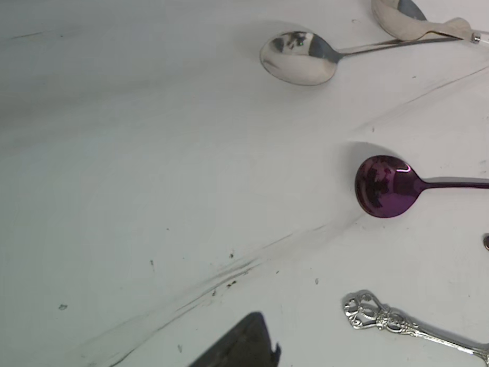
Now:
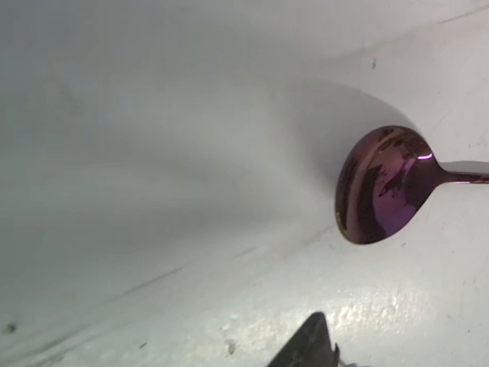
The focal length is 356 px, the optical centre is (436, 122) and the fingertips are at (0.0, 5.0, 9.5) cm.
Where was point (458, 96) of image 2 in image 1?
[427, 138]
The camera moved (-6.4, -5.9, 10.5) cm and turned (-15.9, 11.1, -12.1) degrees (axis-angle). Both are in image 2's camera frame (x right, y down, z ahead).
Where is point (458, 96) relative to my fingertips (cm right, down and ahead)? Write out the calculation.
Match in image 1: (427, 138)
Lens distortion: small
Corrected for the turn = (427, 138) rotated by (15.9, -11.1, 12.1) degrees = (363, 27)
Parallax in x = 363 - 458 = -95 px
Pixels from centre = 363 - 436 = -73 px
Depth = (focal length · move right - pixels from centre · move ahead) / parallax = (356 · (-6.4) - (-73) · 10.5) / (-95) = (-2278.4 - (-766.5)) / (-95) = -1511.9 / (-95) = 15.9 cm
Right of the camera = (x - centre x) · depth / focal length = (458 - 436) · 15.9 / 356 = 1.0 cm
Down from the camera = (y - centre y) · depth / focal length = (96 - 122) · 15.9 / 356 = -1.2 cm
Offset = (right, down, depth) - fingertips = (1.0, -1.2, 15.9) - (0.0, 5.0, 9.5) = (1.0, -6.2, 6.4) cm
Would the fingertips close on that exact spot? no
